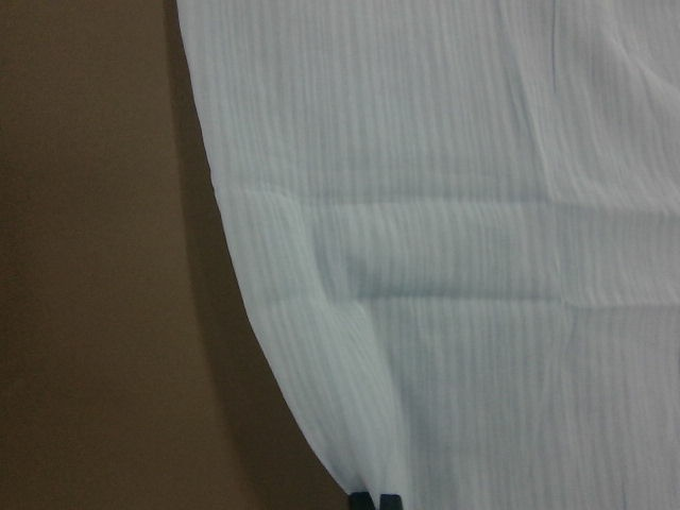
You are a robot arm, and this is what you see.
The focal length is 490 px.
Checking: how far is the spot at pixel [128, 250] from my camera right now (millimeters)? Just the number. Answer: 185
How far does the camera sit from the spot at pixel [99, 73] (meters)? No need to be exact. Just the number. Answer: 0.20
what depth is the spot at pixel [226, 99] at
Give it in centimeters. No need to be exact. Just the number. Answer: 20
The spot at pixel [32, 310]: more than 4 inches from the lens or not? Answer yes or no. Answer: Yes
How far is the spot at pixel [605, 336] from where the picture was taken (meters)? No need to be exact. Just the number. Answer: 0.20
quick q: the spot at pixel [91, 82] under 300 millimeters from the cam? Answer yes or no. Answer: Yes
